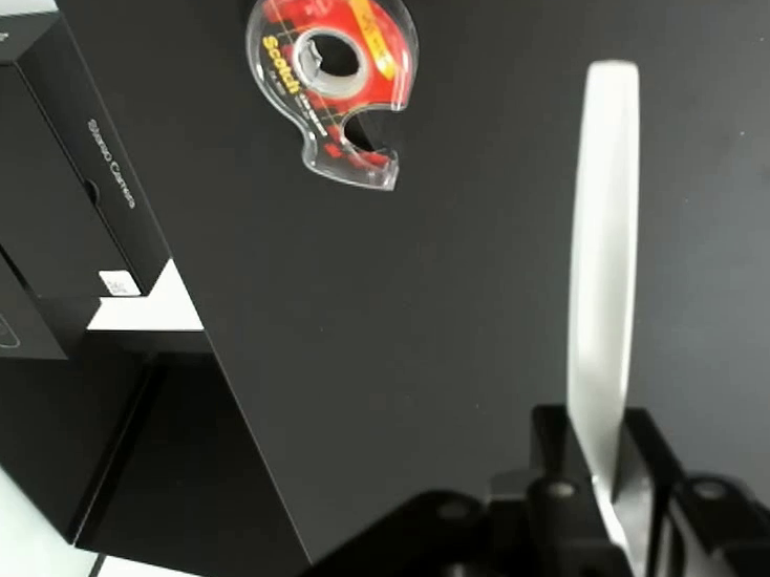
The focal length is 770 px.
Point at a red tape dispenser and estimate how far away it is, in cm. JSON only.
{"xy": [329, 36], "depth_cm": 30.4}
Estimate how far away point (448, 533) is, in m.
0.115
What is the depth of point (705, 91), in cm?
30.9
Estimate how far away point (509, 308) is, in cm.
41.3
